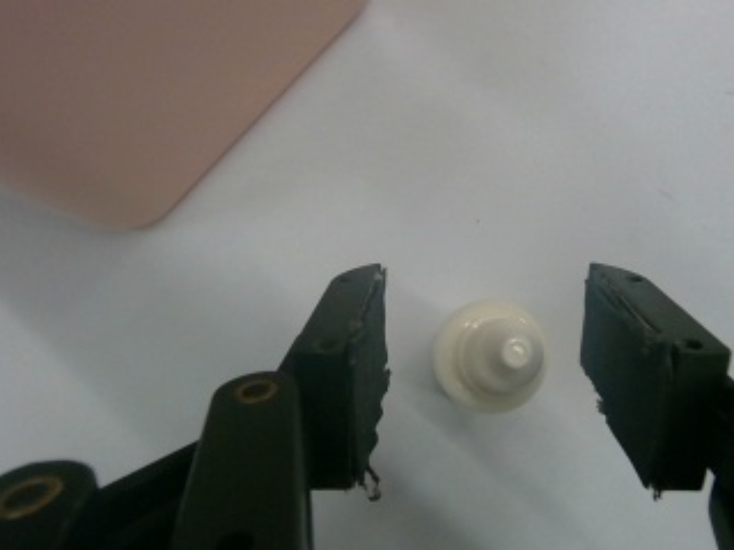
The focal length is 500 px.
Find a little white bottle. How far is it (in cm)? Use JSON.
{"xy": [489, 354], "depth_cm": 18.1}
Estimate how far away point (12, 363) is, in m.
0.177
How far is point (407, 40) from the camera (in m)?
0.204
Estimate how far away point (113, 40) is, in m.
0.120
